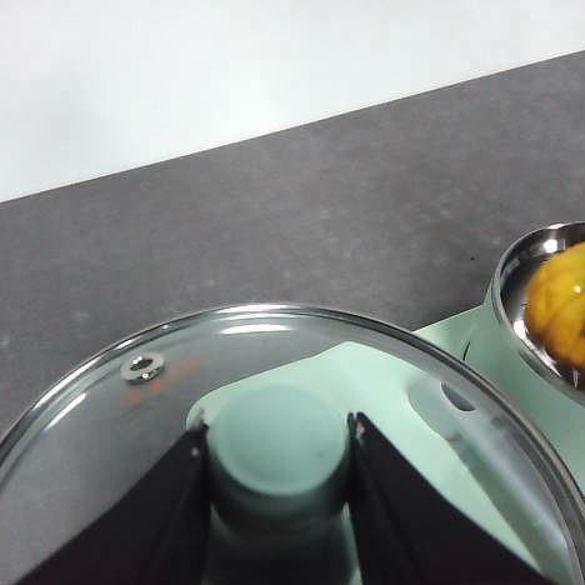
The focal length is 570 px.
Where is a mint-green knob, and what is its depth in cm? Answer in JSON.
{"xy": [276, 438], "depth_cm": 11.0}
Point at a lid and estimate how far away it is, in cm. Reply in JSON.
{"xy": [238, 368], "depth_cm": 18.0}
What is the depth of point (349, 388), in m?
0.176
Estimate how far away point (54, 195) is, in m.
0.627
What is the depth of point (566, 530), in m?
0.145
